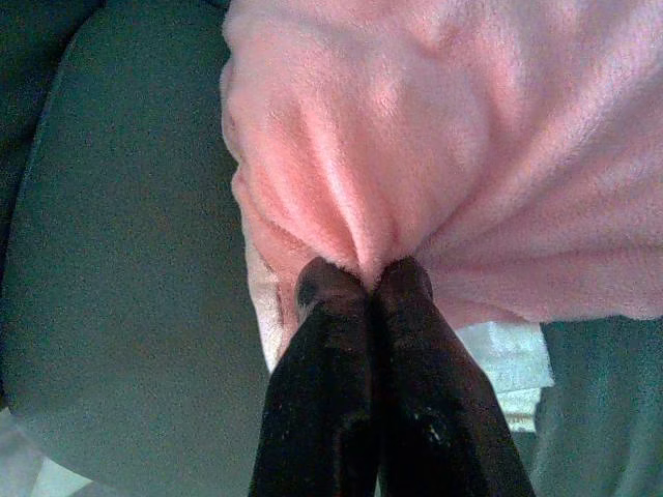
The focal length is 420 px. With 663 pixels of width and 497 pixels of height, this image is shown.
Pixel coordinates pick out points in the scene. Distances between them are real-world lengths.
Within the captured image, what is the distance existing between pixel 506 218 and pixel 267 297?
6.7 cm

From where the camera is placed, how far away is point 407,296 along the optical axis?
7.5cm

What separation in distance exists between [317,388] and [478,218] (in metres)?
0.057

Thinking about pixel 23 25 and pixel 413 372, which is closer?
pixel 413 372

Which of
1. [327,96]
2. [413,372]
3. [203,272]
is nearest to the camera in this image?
[413,372]

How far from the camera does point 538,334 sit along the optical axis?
12.4cm

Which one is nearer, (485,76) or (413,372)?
(413,372)

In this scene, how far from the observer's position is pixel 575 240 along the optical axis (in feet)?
0.341

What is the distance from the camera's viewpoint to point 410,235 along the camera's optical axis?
0.088 metres

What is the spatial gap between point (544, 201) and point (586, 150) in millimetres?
14

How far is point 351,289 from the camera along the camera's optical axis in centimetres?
8.0

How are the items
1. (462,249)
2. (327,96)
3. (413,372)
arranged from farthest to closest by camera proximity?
1. (462,249)
2. (327,96)
3. (413,372)

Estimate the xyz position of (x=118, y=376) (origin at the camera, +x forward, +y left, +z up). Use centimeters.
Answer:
(16.5, 8.6, -5.1)

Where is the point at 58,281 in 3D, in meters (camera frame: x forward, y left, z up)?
(0.166, 0.111, -0.014)

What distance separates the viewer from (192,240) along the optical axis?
15.8cm

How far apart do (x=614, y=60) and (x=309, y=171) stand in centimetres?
6.4

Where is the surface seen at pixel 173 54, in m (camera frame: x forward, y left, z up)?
(0.173, 0.067, 0.080)

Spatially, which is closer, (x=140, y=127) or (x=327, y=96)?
(x=327, y=96)

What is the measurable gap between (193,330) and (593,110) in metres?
0.143

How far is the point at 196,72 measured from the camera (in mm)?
167

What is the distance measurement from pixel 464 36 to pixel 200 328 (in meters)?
0.130

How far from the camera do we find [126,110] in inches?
6.58

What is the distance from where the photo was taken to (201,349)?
0.159 m
